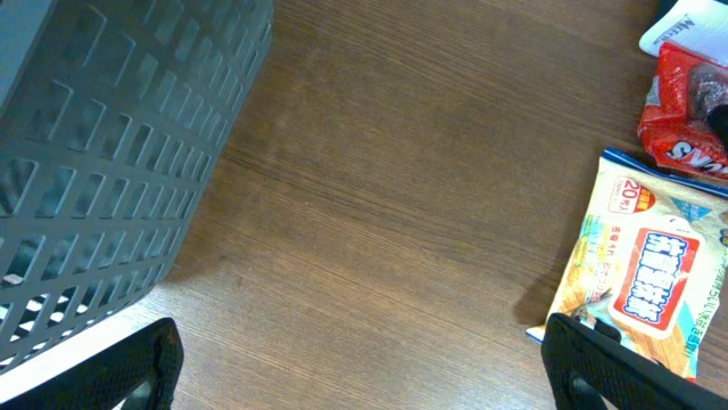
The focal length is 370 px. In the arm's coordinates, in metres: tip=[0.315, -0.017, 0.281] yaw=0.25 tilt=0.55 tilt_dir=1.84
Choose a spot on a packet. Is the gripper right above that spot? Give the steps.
Packet: pixel (684, 114)
Where the gripper would land: (365, 264)
Gap right in the picture ≈ 0.319 m
Gap up in the picture ≈ 0.154 m
Picture right, in the arm's axes = (cos(yaw), sin(yaw)) = (cos(0.25), sin(0.25)) = (0.969, 0.247)
Picture up, in the arm's axes = (-sin(yaw), cos(yaw)) = (-0.247, 0.969)
Move = gap right × picture right + gap up × picture up = 0.319 × (0.969, 0.247) + 0.154 × (-0.247, 0.969) = (0.271, 0.228) m
Goal = tip + move = (0.315, -0.017) + (0.271, 0.228) = (0.586, 0.211) m
Distance to move = √(0.271² + 0.228²) = 0.354 m
Lined up (within 0.02 m)? 0.354 ≥ 0.02, so no
